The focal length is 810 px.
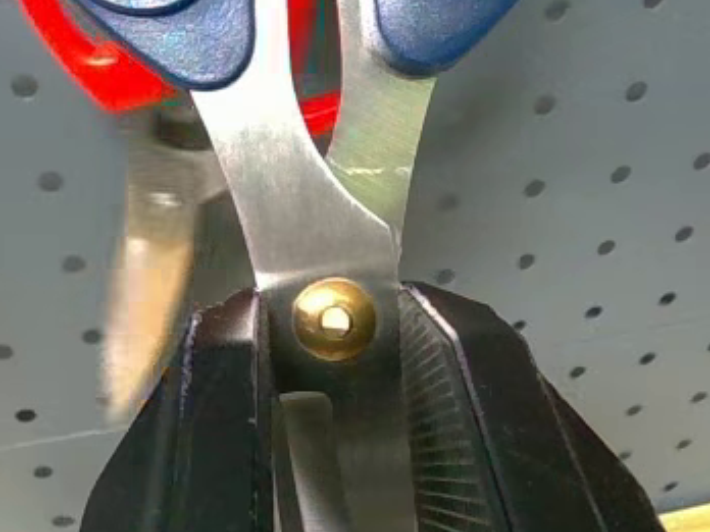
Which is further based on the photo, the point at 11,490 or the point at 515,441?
the point at 11,490

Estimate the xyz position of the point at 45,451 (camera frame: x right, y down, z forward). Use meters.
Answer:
(-0.089, 0.054, 0.226)

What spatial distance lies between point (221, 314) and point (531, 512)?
3.9 centimetres

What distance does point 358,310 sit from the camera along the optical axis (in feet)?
0.317

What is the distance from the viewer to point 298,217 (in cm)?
9.3

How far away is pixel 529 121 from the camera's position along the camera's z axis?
202 mm

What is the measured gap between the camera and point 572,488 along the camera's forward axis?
6.9cm

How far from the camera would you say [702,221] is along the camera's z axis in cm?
23.6

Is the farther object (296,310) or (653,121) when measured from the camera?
(653,121)

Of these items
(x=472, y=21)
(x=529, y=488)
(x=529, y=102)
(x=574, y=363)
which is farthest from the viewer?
(x=574, y=363)

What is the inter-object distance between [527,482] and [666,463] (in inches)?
10.09

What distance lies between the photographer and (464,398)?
3.03 inches

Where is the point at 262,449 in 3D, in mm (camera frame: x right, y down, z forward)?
(-8, 16, 70)

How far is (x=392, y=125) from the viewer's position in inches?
3.64

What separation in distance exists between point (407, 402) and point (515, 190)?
12.5 cm

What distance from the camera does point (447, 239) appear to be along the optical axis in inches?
8.46

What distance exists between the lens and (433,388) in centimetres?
8.6

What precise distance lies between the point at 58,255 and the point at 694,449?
0.232m

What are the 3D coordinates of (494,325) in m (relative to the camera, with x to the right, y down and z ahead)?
(0.015, 0.006, 0.088)

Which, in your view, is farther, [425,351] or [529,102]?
[529,102]

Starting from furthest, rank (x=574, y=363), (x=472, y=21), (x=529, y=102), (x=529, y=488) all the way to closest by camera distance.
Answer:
(x=574, y=363), (x=529, y=102), (x=472, y=21), (x=529, y=488)

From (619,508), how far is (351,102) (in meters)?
0.049
